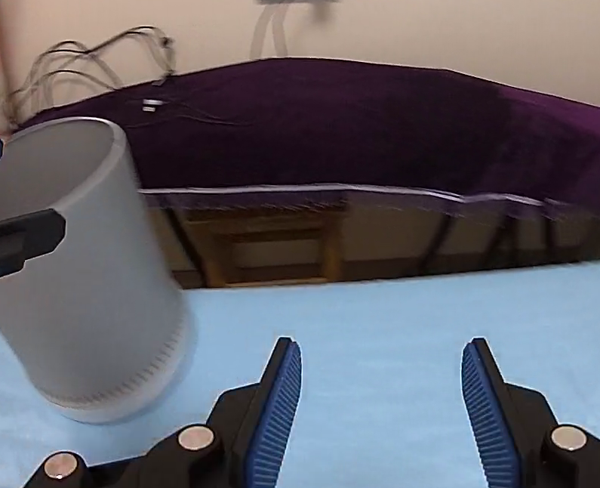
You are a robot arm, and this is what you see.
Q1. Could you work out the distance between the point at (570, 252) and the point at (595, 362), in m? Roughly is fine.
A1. 0.85 m.

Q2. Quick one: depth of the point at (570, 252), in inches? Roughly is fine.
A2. 49 in.

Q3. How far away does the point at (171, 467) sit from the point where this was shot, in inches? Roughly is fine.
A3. 3 in.

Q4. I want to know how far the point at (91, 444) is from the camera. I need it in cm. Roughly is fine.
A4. 48 cm.

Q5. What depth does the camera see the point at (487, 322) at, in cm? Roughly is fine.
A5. 59 cm.

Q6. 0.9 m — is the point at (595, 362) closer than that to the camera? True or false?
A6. True.

